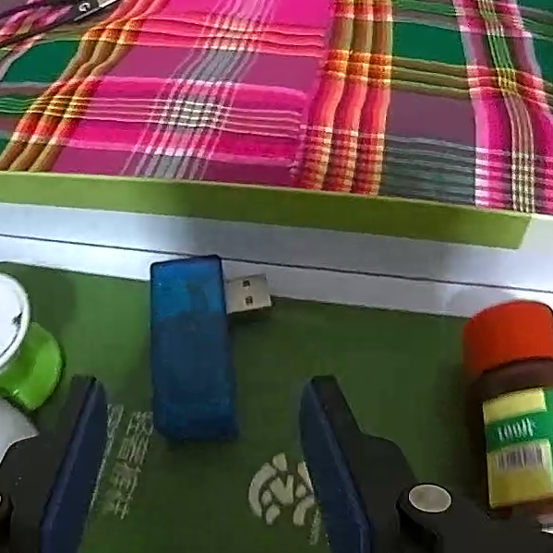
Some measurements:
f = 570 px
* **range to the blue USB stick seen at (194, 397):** 14.1 cm
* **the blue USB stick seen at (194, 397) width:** 2.1 cm
